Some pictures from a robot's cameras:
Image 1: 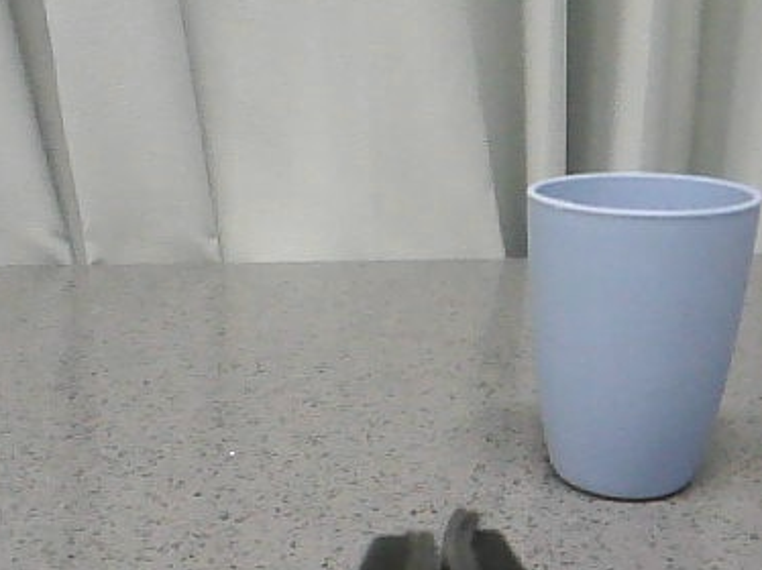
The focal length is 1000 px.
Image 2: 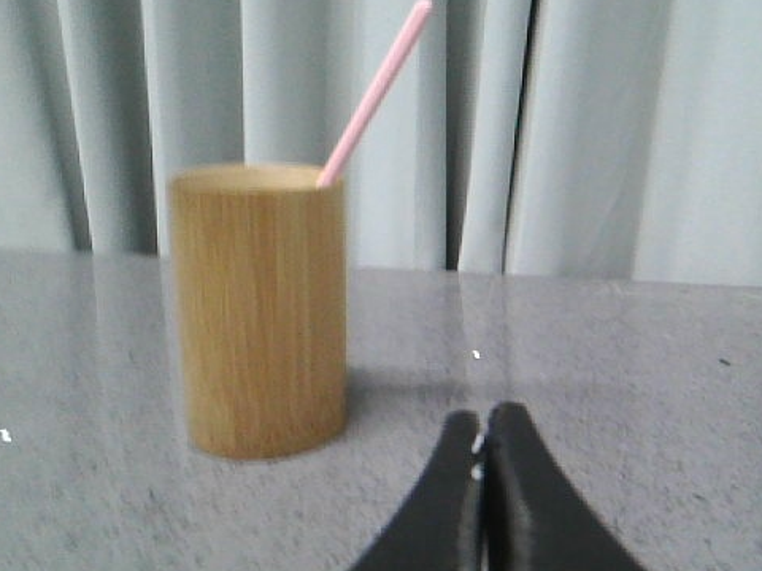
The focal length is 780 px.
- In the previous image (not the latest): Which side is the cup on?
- right
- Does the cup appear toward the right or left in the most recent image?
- left
